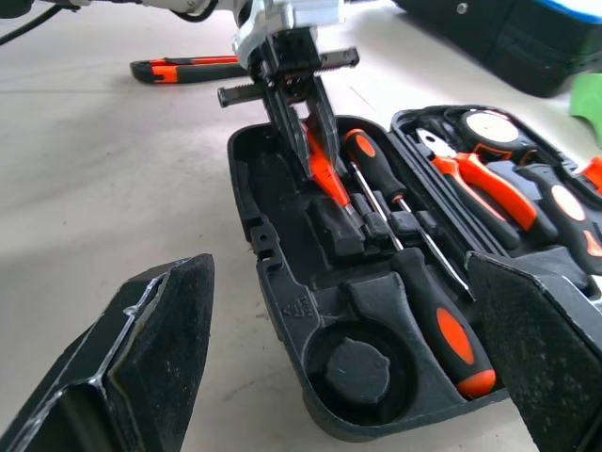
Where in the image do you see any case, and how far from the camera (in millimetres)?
(282, 282), 215 millimeters
